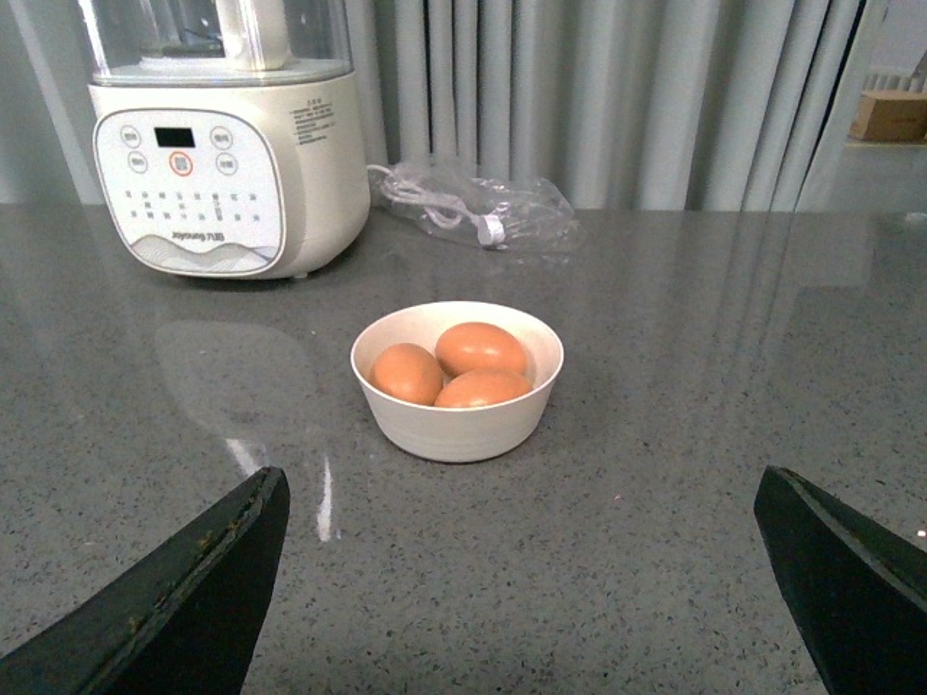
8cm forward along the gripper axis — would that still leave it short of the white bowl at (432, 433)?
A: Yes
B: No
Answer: A
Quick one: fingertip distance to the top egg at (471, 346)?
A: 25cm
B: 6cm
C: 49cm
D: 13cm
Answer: A
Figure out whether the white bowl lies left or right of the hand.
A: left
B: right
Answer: A
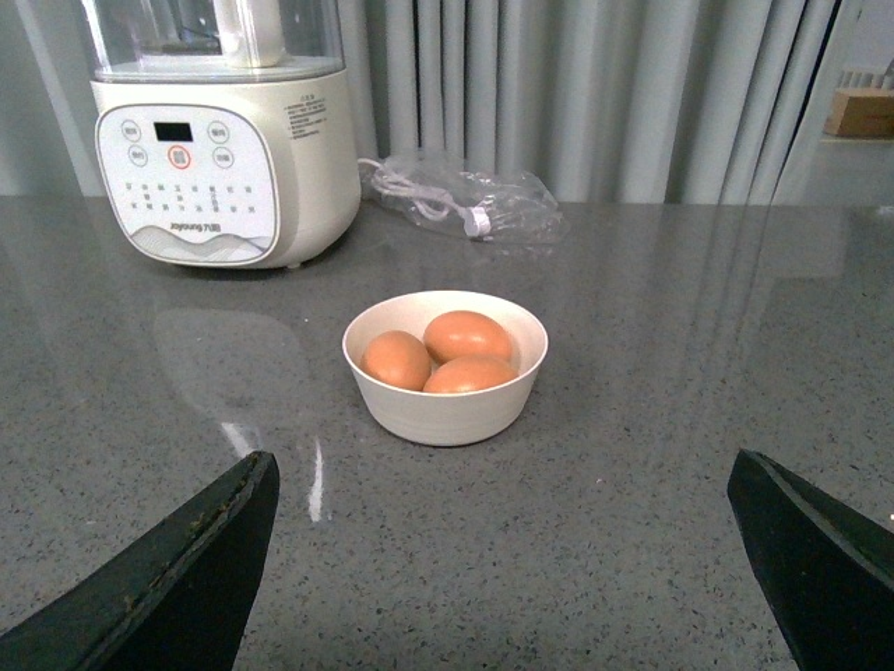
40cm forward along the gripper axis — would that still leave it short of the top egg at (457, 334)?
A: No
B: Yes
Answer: A
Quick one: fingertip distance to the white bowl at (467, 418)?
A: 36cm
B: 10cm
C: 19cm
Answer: C
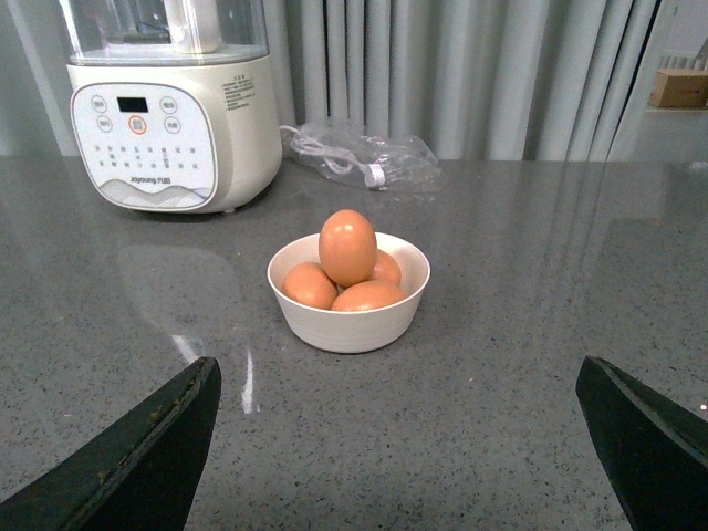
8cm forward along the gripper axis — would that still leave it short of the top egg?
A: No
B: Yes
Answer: B
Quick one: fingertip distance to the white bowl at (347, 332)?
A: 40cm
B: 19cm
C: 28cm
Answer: B
